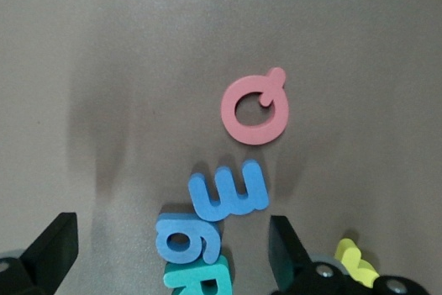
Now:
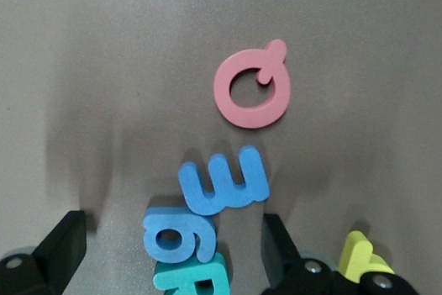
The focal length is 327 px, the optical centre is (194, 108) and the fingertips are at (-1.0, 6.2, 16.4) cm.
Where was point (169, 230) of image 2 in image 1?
[179, 234]
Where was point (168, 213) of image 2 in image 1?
[178, 218]
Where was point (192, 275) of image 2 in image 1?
[198, 275]
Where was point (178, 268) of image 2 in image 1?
[186, 268]
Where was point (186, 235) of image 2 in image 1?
[193, 239]
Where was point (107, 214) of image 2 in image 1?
[123, 218]
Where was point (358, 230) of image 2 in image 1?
[348, 238]
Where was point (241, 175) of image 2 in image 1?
[244, 186]
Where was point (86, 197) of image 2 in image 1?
[103, 202]
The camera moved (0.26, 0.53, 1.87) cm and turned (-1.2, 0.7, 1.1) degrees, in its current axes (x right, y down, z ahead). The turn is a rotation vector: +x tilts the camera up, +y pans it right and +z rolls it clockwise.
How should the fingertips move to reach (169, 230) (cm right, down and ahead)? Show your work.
Same point in image 1: (179, 234)
Lens distortion: small
Corrected for the turn = (179, 234) rotated by (1.2, -0.7, -1.1) degrees = (177, 227)
Disparity in x = 177 - 169 = 8 px, too small to triangulate
Depth by eye ≈ 15.2 cm
Right of the camera = (x - centre x) × depth / focal length = (169 - 194) × 15.2 / 327 = -1.2 cm
Down from the camera = (y - centre y) × depth / focal length = (230 - 108) × 15.2 / 327 = 5.7 cm
Offset = (right, down, depth) - fingertips = (-1.2, 5.7, 15.2) - (-1.0, 6.2, 16.4) = (-0.2, -0.5, -1.2) cm
Is that point where the fingertips would close? yes
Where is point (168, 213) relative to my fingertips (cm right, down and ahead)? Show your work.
Same point in image 1: (178, 218)
Lens distortion: small
Corrected for the turn = (178, 218) rotated by (1.2, -0.7, -1.1) degrees = (176, 211)
Disparity in x = 176 - 168 = 8 px, too small to triangulate
Depth by eye ≈ 14.5 cm
Right of the camera = (x - centre x) × depth / focal length = (168 - 194) × 14.5 / 327 = -1.2 cm
Down from the camera = (y - centre y) × depth / focal length = (213 - 108) × 14.5 / 327 = 4.7 cm
Offset = (right, down, depth) - fingertips = (-1.2, 4.7, 14.5) - (-1.0, 6.2, 16.4) = (-0.2, -1.5, -1.9) cm
Is that point where the fingertips would close? maybe
